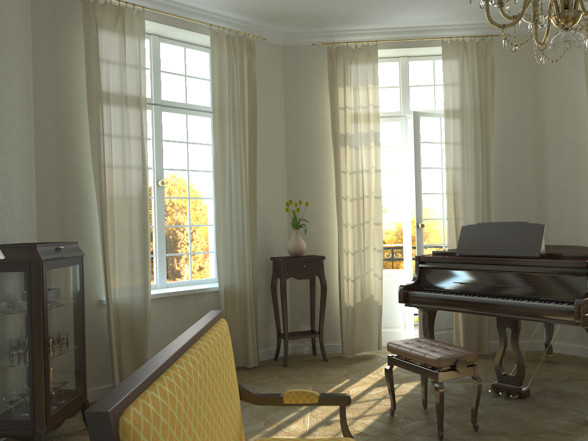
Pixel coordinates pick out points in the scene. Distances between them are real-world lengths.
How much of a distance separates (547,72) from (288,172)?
3.02 meters

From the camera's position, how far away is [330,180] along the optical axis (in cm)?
611

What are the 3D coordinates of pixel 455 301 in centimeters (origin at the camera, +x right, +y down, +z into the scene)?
(129, 65, 434)

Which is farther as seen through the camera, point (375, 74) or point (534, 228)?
point (375, 74)

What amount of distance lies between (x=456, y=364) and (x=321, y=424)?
3.55 feet

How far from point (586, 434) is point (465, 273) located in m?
1.43

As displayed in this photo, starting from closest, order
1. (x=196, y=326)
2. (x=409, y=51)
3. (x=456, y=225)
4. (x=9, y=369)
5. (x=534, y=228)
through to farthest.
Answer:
1. (x=196, y=326)
2. (x=9, y=369)
3. (x=534, y=228)
4. (x=456, y=225)
5. (x=409, y=51)

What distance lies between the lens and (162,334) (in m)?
5.05

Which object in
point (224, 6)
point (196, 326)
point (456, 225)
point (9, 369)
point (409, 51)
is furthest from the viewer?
point (409, 51)

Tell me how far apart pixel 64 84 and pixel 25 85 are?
0.35 metres

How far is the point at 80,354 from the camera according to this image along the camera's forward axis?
3852 mm

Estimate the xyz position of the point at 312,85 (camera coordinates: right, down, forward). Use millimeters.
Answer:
(210, -1526, 6125)

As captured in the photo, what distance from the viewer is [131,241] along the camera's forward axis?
182 inches

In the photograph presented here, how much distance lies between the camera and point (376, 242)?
5907mm

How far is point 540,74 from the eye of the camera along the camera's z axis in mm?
5954

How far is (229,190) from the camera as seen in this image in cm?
542

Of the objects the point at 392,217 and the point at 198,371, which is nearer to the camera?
the point at 198,371

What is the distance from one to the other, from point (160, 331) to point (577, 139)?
467 cm

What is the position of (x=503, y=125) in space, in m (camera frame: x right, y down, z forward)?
(2.32, -1.05, 6.00)

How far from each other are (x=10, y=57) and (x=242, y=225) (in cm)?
249

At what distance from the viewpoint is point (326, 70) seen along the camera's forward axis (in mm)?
6116

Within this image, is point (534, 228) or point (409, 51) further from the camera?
point (409, 51)

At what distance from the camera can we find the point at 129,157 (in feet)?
15.3
